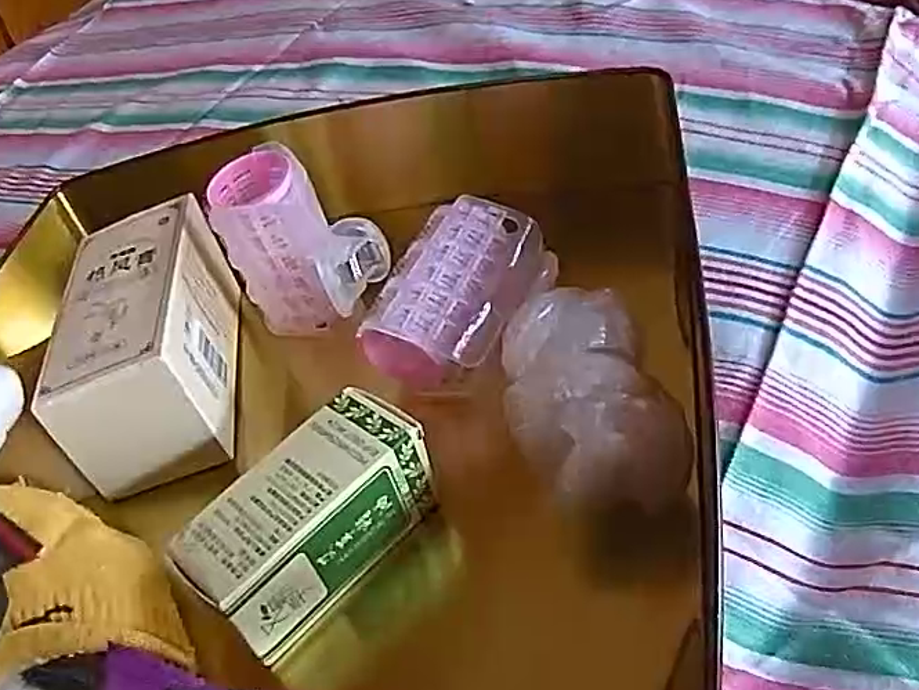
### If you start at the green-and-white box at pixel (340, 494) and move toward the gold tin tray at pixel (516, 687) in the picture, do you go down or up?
Down.

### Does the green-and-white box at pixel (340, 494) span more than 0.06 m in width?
No.

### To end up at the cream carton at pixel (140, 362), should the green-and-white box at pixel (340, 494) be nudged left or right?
Left.

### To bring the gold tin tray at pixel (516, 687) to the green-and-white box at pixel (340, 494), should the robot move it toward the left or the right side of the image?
Left.

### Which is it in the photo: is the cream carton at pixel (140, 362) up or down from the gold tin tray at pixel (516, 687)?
Up.

